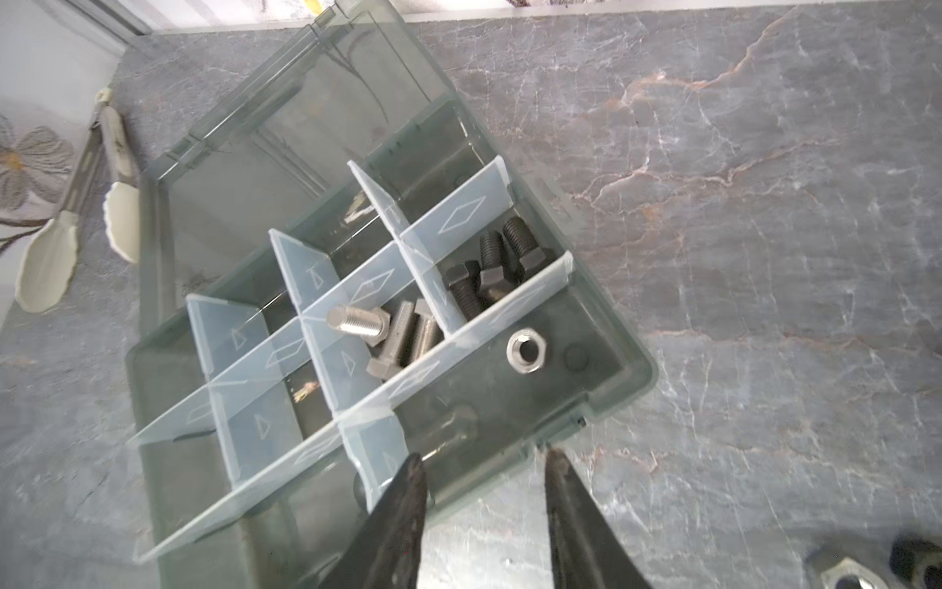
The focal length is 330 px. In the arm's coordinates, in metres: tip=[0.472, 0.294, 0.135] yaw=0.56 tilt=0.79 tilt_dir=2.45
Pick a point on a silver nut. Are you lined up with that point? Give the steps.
Silver nut: pixel (525, 344)
Spot straight below the gripper: (537, 425)
Offset right in the image ≈ -0.005 m
Offset up in the image ≈ 0.045 m
Image right, in the arm's axes = (cos(yaw), sin(yaw)) = (cos(0.56), sin(0.56)) = (0.847, 0.531)
Image up, in the arm's axes = (-sin(yaw), cos(yaw)) = (-0.531, 0.847)
Move = offset right · image right + offset up · image up = -0.005 · (0.847, 0.531) + 0.045 · (-0.531, 0.847) = (-0.028, 0.035) m
New position = tip + move = (0.472, 0.294) + (-0.028, 0.035) = (0.444, 0.329) m
Length of the move = √((-0.028)² + 0.035²) = 0.045 m
Lined up (within 0.02 m)? 0.045 ≥ 0.02, so no
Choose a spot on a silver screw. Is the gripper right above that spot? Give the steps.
Silver screw: pixel (354, 322)
Spot straight below the gripper: (537, 425)
Offset right in the image ≈ -0.102 m
Offset up in the image ≈ 0.057 m
Image right, in the arm's axes = (cos(yaw), sin(yaw)) = (cos(0.56), sin(0.56)) = (0.847, 0.531)
Image up, in the arm's axes = (-sin(yaw), cos(yaw)) = (-0.531, 0.847)
Move = offset right · image right + offset up · image up = -0.102 · (0.847, 0.531) + 0.057 · (-0.531, 0.847) = (-0.117, -0.006) m
New position = tip + move = (0.472, 0.294) + (-0.117, -0.006) = (0.355, 0.288) m
Length of the move = √((-0.117)² + (-0.006)²) = 0.117 m
Lined up (within 0.02 m)? 0.117 ≥ 0.02, so no
